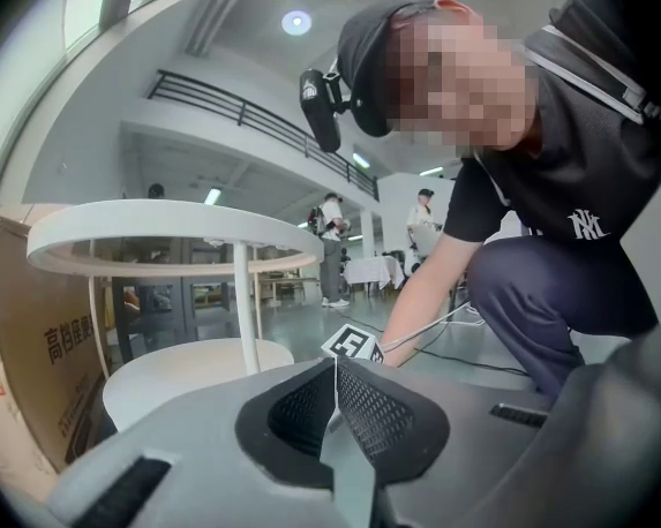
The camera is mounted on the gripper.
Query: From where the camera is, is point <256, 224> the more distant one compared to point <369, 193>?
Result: No
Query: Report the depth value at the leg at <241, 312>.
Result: 14 cm
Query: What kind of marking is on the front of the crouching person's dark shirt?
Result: It has a white logo of interlocking letters on it.
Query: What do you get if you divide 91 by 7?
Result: It's 13
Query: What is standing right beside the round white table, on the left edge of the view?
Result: A brown cardboard box
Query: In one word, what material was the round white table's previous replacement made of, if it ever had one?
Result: Unknown; the photo can't tell.
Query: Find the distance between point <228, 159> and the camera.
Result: 260 cm
